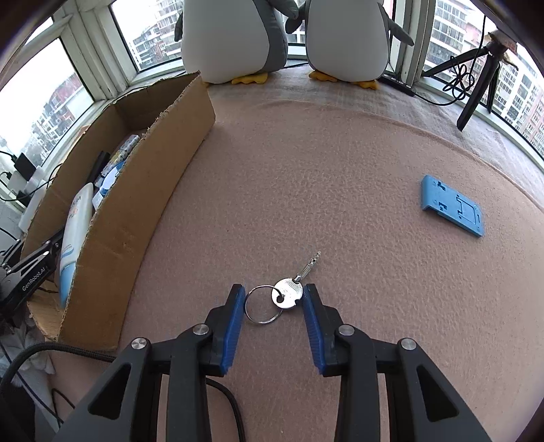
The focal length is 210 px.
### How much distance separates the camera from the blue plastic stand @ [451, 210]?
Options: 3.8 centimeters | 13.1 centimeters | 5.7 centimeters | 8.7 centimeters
13.1 centimeters

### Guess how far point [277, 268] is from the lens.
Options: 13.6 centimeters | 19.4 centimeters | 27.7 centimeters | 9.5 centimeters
13.6 centimeters

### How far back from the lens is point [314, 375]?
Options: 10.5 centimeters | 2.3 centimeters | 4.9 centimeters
10.5 centimeters

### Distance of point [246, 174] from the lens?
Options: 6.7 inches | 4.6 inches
6.7 inches

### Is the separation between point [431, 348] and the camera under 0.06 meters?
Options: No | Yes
No

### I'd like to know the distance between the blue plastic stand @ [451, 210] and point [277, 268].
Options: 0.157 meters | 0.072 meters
0.157 meters

